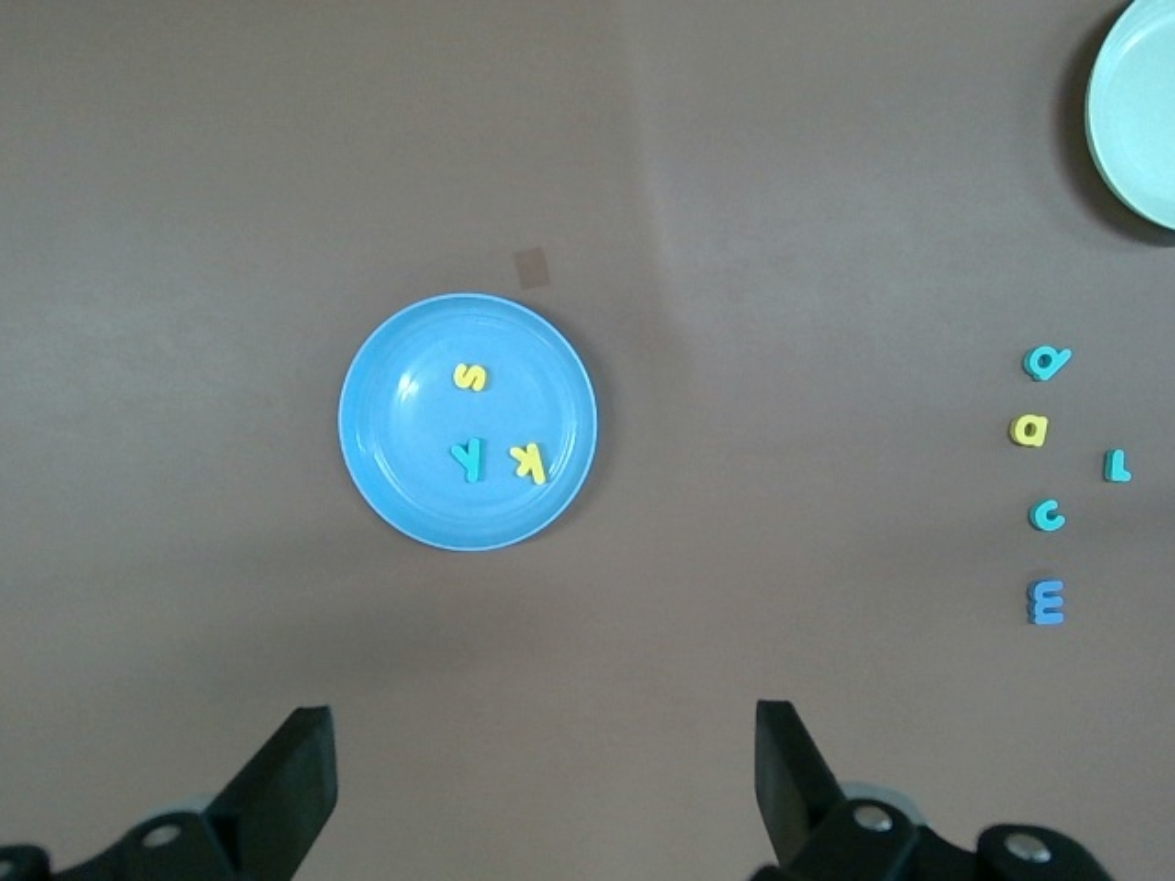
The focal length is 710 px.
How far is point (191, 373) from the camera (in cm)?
56.4
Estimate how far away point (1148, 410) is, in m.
0.569
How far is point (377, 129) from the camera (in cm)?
54.7
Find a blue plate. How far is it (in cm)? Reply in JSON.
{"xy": [437, 432], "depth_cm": 56.5}
